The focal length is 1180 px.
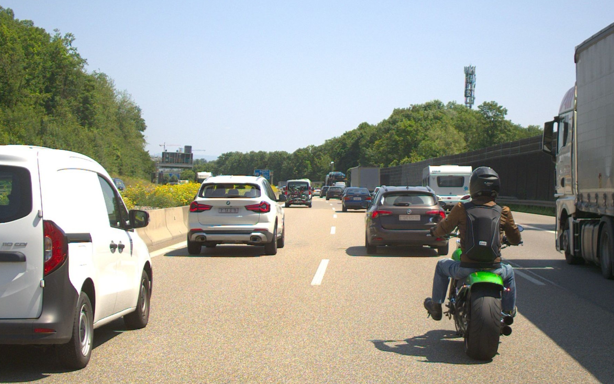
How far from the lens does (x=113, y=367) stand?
9745 millimetres

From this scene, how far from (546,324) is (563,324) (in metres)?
0.20

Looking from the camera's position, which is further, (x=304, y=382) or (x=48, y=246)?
(x=304, y=382)

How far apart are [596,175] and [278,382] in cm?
1276

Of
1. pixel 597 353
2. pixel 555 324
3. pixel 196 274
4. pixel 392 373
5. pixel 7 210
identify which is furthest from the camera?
pixel 196 274

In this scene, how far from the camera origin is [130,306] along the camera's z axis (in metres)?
11.1

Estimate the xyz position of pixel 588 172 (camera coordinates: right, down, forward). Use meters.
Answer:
(5.07, -0.35, 21.31)

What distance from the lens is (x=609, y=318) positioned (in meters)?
13.8

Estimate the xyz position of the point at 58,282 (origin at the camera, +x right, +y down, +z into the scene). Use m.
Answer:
(-1.79, 0.65, 8.47)

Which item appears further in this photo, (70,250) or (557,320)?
(557,320)

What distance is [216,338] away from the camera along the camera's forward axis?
455 inches

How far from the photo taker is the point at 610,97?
1939 cm

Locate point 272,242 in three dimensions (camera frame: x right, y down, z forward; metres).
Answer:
(-0.69, 1.00, 23.54)

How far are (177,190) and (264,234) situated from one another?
15397 mm

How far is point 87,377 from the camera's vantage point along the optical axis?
9.21 m

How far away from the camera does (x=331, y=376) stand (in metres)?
9.39

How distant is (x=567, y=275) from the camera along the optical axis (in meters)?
20.3

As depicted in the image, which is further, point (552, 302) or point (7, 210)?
point (552, 302)

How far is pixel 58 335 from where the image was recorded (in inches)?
335

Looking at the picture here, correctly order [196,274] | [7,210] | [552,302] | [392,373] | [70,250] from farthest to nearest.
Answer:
1. [196,274]
2. [552,302]
3. [392,373]
4. [70,250]
5. [7,210]

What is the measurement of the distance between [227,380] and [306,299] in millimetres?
6525

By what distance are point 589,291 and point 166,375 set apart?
376 inches

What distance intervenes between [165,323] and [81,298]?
12.5ft
